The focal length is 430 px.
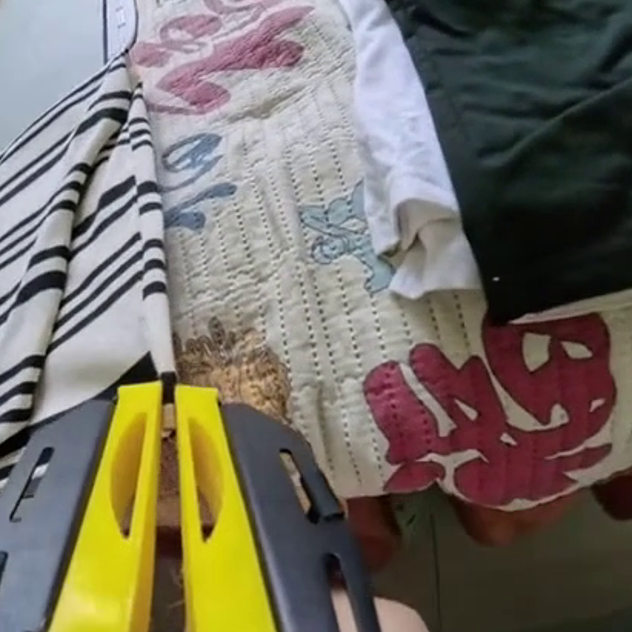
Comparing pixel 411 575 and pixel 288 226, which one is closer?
pixel 288 226

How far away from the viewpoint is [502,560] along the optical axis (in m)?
0.69

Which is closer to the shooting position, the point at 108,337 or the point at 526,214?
the point at 526,214

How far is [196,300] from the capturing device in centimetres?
32.8

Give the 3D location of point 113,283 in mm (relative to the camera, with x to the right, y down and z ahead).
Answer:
(-160, -31, 324)

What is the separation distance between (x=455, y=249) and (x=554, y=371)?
0.10 meters

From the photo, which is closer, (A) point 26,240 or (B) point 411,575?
(A) point 26,240

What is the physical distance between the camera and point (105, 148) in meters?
0.41

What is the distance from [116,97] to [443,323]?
0.42 metres

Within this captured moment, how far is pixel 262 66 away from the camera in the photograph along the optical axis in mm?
435

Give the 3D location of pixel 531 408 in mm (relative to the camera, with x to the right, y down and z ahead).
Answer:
(139, 51, 264)

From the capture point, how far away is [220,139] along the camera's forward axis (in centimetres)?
40.4

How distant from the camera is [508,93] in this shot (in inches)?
11.12

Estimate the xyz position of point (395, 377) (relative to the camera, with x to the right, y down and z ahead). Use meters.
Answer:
(0.052, 0.037, 0.280)

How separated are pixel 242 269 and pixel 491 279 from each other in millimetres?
177

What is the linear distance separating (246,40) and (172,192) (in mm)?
219

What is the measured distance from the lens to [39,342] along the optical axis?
308 mm

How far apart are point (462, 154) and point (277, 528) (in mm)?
250

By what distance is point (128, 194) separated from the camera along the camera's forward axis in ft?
1.19

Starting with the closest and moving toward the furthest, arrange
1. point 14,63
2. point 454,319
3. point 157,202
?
1. point 454,319
2. point 157,202
3. point 14,63

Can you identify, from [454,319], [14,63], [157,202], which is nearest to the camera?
[454,319]

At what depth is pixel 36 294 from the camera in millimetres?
327

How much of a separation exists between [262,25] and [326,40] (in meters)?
0.10
